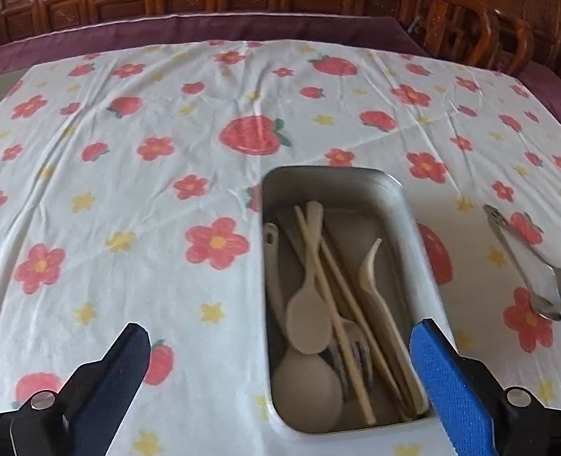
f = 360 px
Along the viewing direction, how far away is the rectangular metal tray at <389, 188>?
It's about 30.2 centimeters away.
Is the flower-and-strawberry printed tablecloth at <79, 205> less than 70 centimeters from the camera? (Y/N)
Y.
Determine whether the spot at pixel <45, 350> is positioned at a distance of less than 10 centimeters from the camera. (Y/N)
N.
the camera and the spot at pixel <392, 19> less than 57 centimeters apart? (Y/N)
N.
